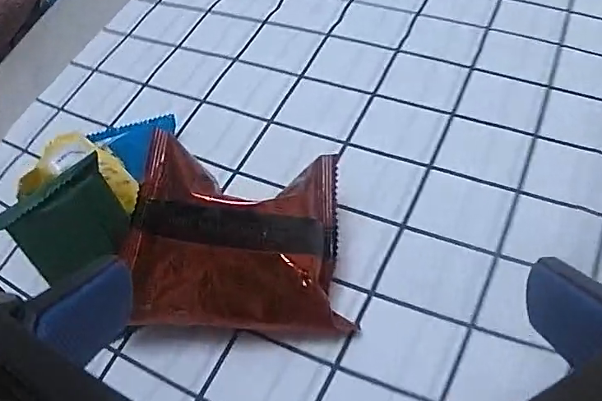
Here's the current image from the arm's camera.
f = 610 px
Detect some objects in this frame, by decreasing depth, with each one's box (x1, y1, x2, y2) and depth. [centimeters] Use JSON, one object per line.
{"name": "blue snack packet", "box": [87, 114, 176, 183], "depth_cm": 32.2}
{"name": "yellow snack packet", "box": [17, 133, 139, 213], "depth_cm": 25.6}
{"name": "brown snack packet", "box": [121, 131, 354, 333], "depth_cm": 24.1}

